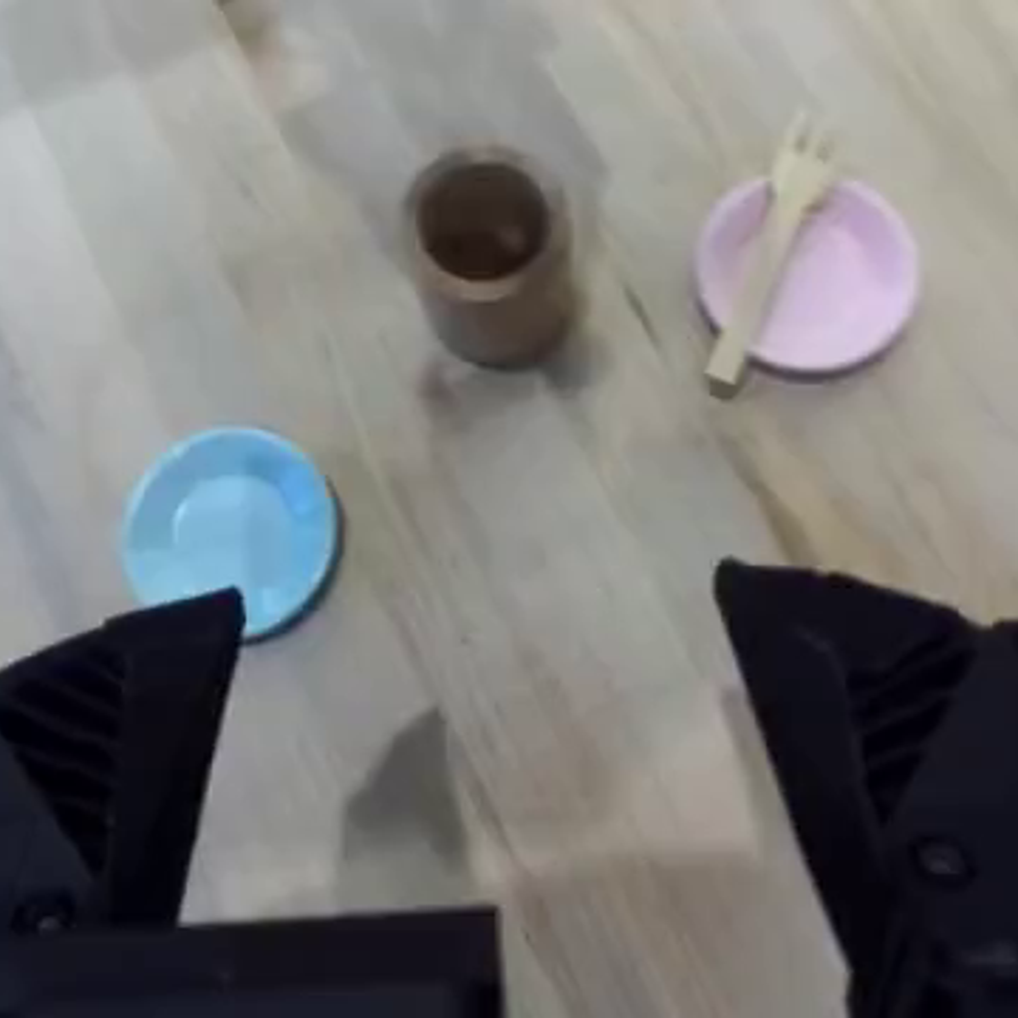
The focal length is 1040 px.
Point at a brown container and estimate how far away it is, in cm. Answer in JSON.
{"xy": [490, 230], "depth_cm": 39.0}
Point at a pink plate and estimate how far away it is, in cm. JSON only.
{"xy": [846, 295], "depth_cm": 37.9}
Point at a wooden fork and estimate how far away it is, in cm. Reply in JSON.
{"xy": [804, 173], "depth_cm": 38.0}
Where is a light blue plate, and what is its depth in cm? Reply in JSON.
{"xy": [230, 524], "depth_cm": 38.3}
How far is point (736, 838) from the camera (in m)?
0.34
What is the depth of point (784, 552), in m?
0.36
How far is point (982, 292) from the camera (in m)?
0.38
